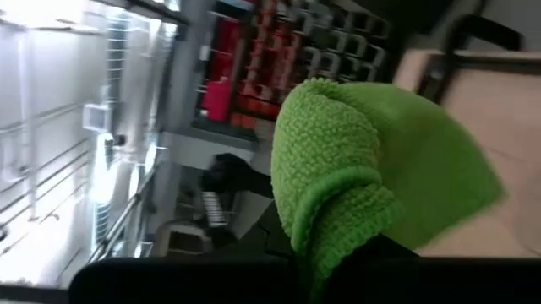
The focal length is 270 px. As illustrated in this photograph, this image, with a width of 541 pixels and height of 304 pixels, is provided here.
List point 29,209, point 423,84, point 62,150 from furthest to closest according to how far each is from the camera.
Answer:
point 62,150
point 29,209
point 423,84

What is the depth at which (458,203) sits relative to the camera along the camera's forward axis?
0.471 ft

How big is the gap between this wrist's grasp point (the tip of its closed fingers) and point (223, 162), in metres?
0.52

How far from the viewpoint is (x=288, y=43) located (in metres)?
2.06

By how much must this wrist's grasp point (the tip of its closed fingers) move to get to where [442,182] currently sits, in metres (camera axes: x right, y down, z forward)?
(0.078, -0.003, 0.031)

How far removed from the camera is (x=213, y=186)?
1.871ft

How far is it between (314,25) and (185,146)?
139.80 inches

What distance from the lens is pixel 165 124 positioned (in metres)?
4.78

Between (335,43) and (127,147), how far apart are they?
135.23 inches

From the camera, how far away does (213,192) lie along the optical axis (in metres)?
0.56

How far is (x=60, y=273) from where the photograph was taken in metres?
3.38

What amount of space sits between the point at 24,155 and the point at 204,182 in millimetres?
3002

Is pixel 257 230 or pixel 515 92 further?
pixel 515 92

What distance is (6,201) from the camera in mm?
2538

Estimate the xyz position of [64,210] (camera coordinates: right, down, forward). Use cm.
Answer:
(-247.6, 68.4, 324.8)

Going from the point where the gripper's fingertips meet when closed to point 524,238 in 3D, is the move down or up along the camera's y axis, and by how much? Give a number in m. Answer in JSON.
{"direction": "down", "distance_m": 0.096}

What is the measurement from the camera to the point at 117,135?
12.899 feet

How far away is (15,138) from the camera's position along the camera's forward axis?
2481mm

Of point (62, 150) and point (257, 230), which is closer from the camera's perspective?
point (257, 230)

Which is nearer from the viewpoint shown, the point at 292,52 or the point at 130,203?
the point at 292,52

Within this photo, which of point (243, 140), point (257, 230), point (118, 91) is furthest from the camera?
point (243, 140)

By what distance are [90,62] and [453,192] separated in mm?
3902

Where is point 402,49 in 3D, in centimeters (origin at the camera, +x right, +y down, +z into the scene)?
(98.6, -78.0, 202.7)

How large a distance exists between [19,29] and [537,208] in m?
3.36

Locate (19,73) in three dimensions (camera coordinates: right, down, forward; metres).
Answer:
(-2.215, -0.706, 2.389)

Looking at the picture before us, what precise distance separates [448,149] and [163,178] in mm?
5226

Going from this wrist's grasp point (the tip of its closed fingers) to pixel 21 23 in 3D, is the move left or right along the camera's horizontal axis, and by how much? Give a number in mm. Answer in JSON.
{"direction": "left", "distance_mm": 2118}
